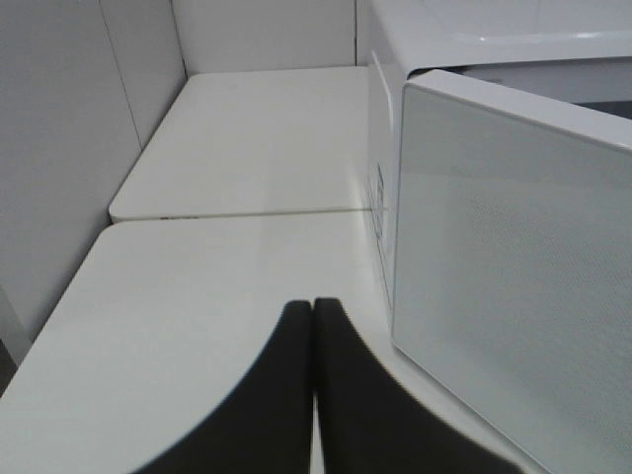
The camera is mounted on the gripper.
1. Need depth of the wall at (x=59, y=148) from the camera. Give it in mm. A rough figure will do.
I'd say 565 mm.
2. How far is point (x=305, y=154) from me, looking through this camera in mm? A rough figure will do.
I'd say 754 mm.
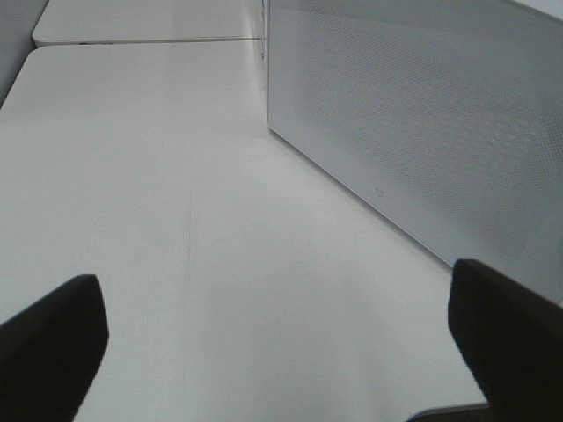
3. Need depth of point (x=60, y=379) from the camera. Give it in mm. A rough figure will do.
I'd say 98 mm.
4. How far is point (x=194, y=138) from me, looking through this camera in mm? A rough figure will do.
I'd say 536 mm.
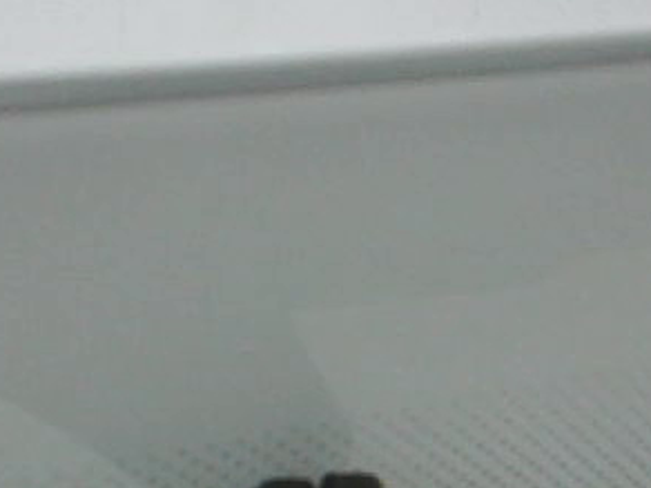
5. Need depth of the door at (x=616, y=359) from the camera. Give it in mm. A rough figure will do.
I'd say 129 mm.
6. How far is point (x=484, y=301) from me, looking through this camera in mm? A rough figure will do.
I'd say 120 mm.
